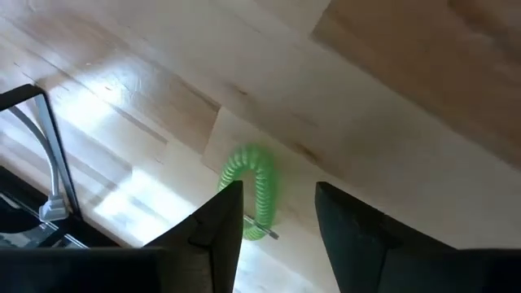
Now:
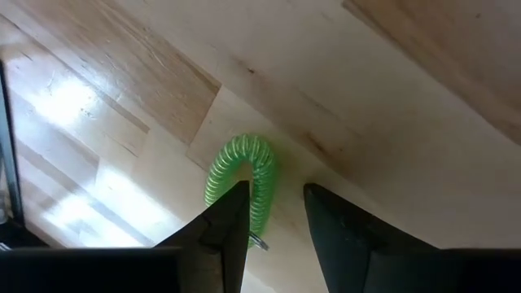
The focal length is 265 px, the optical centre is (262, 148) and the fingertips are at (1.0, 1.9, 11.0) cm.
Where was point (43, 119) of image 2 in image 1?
[84, 136]
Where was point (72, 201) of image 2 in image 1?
[115, 199]
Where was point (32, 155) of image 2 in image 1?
[79, 163]
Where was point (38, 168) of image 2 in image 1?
[85, 174]
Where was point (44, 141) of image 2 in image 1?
[87, 153]
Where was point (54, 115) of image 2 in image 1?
[92, 133]
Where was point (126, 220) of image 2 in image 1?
[160, 213]
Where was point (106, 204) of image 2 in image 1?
[143, 201]
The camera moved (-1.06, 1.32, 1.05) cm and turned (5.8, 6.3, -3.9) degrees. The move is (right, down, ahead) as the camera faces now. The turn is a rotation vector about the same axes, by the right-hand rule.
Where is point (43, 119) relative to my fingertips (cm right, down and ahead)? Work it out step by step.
Match in image 1: (84, 136)
Lens distortion: small
Without the rotation = (84, 136) rotated by (-5.8, -6.3, 3.9) degrees = (39, 149)
Shift in y = 149 - 119 = 30 px
Pixels from centre = 149 - 148 = 1 px
Depth = (focal length * move down - pixels from centre * move ahead) / shift = (265 * 1.32 - 1 * 1.05) / 30 = (349.8 - 1.05) / 30 = 348.75 / 30 = 11.6 cm
Right of the camera = (x - centre x) * depth / focal length = (43 - 262) * 11.6 / 265 = -9.6 cm
Down from the camera = (y - centre y) * depth / focal length = (119 - 148) * 11.6 / 265 = -1.3 cm
From the fingertips = (right, down, depth) - fingertips = (-9.6, -1.3, 11.6) - (1.0, 1.9, 11.0) = (-10.6, -3.2, 0.6) cm
Between the fingers? no
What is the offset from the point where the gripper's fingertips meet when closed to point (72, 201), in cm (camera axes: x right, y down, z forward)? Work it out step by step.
Match in image 1: (115, 199)
Lens distortion: small
Without the rotation = (115, 199) rotated by (-5.8, -6.3, 3.9) degrees = (65, 220)
Shift in y = 220 - 201 = 19 px
Pixels from centre = 220 - 148 = 72 px
Depth = (focal length * move down - pixels from centre * move ahead) / shift = (265 * 1.32 - 72 * 1.05) / 19 = (349.8 - 75.6) / 19 = 274.2 / 19 = 14.4 cm
Right of the camera ≈ -10.5 cm
Down from the camera ≈ 2.9 cm
From the fingertips = (right, down, depth) - fingertips = (-10.5, 2.9, 14.4) - (1.0, 1.9, 11.0) = (-11.5, 1.0, 3.4) cm
Between the fingers? no
